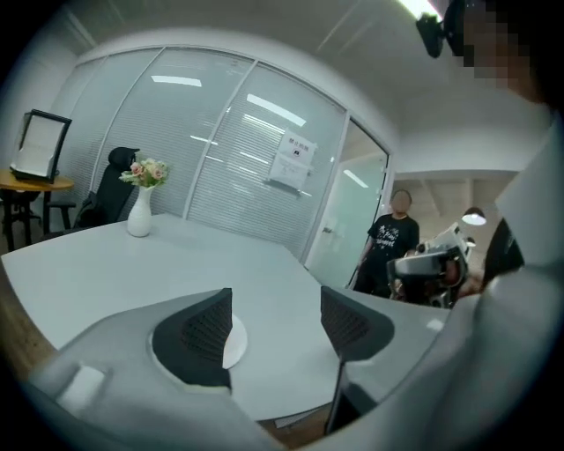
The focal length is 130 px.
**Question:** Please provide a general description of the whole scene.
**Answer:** Two dark, ridged gripper jaws extend over a pale table, on which a white vase of flowers stands. Behind the table are a black chair and glass partitions fitted with blinds. A person in a black printed T-shirt stands to the right, and part of another person is visible close to the camera.

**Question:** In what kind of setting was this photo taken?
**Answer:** An office-like indoor room

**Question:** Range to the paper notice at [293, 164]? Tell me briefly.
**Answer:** Close to 110.2 cm.

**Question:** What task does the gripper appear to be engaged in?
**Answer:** Reaching over a table with open jaws

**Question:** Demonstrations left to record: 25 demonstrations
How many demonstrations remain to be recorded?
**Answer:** 25 demonstrations

